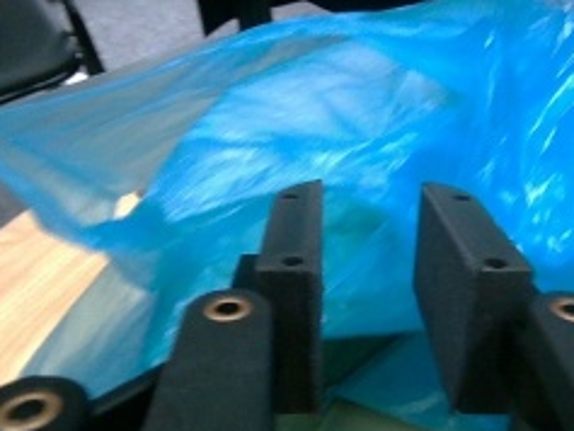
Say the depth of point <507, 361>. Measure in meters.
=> roughly 0.073 meters
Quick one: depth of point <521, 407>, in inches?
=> roughly 2.7 inches
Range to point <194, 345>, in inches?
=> roughly 2.6 inches
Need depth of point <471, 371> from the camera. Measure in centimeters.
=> roughly 7.5 centimeters
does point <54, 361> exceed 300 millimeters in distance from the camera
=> yes
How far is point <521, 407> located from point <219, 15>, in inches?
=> roughly 64.3 inches
